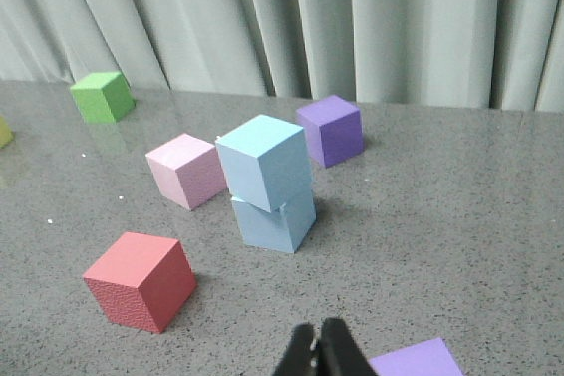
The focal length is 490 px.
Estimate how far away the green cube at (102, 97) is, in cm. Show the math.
Real span ≈ 8.4 cm
Endpoints: (79, 109), (127, 85)
Span in the image = sqrt((127 - 79)^2 + (109 - 85)^2) = 54 px
Depth = focal length * real span / span in the image = 490 * 8.4 / 54 = 76.2 cm
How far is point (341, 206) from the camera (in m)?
0.554
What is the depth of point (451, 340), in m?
0.396
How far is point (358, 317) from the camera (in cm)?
42.7
